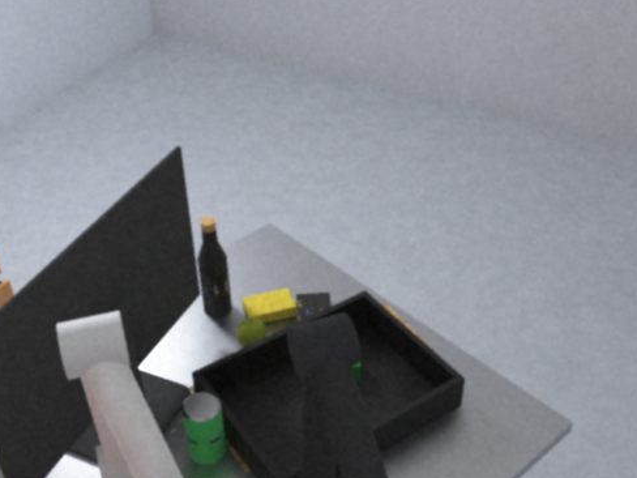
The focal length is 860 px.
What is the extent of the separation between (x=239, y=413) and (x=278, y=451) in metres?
0.117

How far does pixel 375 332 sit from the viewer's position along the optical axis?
5.739 feet

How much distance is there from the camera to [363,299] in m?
1.739

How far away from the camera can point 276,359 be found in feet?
5.491

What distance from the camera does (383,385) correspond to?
1634 mm

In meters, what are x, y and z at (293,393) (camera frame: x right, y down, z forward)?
(-0.048, 0.295, 1.621)

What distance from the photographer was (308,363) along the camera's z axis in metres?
0.983

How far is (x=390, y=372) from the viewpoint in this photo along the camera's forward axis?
1661 mm

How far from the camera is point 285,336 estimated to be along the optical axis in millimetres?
1653

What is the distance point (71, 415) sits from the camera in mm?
1401

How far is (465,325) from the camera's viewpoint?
9.251ft

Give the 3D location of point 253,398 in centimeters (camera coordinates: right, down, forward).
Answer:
(-12.2, 30.3, 161.1)

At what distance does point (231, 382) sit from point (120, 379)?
56.6 cm

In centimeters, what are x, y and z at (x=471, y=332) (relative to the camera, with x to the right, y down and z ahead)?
(50.0, 30.6, 279.5)
